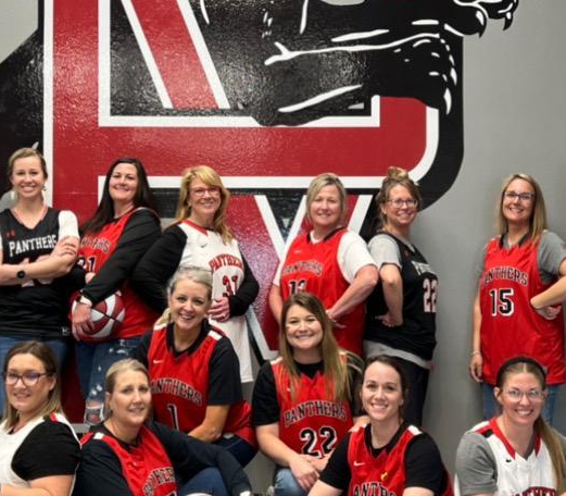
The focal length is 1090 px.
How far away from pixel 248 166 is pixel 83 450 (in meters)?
2.03

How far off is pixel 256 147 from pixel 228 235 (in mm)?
575

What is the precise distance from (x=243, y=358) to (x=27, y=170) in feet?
4.04

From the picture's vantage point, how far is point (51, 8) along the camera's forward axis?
508 cm

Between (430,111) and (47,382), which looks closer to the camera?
(47,382)

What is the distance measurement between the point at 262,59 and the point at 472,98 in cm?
100

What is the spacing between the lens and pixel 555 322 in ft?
16.0

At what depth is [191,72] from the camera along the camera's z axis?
16.7 feet

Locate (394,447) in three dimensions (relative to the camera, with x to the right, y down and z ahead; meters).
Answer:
(0.35, 0.63, 3.48)

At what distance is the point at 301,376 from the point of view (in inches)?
158

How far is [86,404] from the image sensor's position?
465 centimetres

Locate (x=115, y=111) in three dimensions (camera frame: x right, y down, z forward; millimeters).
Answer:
(-783, -638, 5076)

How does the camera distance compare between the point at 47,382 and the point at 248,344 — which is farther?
the point at 248,344

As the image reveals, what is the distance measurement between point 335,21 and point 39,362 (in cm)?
251

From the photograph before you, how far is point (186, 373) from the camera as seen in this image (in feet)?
13.4

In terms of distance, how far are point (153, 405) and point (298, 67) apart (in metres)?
1.83

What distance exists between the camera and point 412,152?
202 inches

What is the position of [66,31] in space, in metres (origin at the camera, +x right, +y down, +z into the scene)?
(-1.02, -1.02, 5.08)

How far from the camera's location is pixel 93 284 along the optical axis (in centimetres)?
440

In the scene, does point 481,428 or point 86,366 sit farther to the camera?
point 86,366

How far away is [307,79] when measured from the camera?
512 centimetres
